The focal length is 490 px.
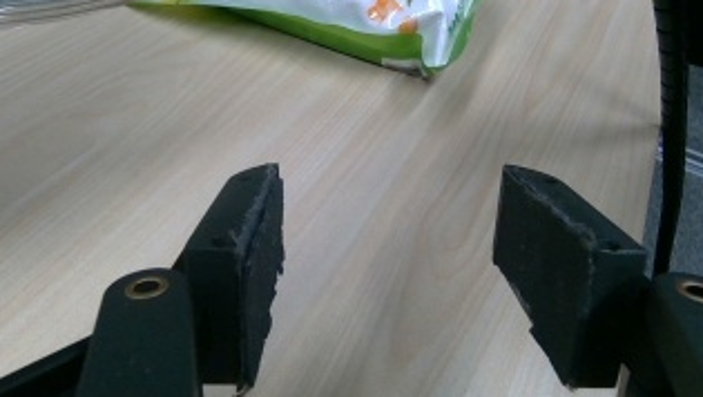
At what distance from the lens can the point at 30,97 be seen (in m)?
0.232

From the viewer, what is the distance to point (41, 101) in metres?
0.230

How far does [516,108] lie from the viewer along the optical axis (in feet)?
0.842

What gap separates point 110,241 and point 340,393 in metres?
0.104

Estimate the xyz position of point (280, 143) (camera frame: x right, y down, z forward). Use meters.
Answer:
(-0.033, -0.026, 0.226)

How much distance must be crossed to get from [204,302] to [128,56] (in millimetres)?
229

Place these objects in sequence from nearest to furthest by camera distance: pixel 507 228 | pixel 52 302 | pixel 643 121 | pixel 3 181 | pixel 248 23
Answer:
pixel 507 228
pixel 52 302
pixel 3 181
pixel 643 121
pixel 248 23

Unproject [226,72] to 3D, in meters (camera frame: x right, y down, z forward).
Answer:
(-0.067, -0.067, 0.255)

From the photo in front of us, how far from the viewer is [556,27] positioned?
0.312m

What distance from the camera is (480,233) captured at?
8.04 inches

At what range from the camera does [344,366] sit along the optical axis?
165 mm

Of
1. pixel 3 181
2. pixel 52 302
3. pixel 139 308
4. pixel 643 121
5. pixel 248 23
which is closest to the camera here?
pixel 139 308

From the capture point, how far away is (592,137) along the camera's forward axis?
247mm

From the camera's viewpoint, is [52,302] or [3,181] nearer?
[52,302]

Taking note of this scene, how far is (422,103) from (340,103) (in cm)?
4.4

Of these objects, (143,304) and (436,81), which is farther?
(436,81)

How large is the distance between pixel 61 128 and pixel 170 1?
10.8 cm

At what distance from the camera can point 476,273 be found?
0.192 metres

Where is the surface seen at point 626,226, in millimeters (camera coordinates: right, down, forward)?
(120, 12, 212)

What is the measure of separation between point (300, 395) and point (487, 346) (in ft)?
0.220

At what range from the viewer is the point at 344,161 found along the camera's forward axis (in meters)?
0.223

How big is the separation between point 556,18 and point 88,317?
0.318 meters

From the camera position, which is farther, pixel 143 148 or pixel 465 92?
pixel 465 92
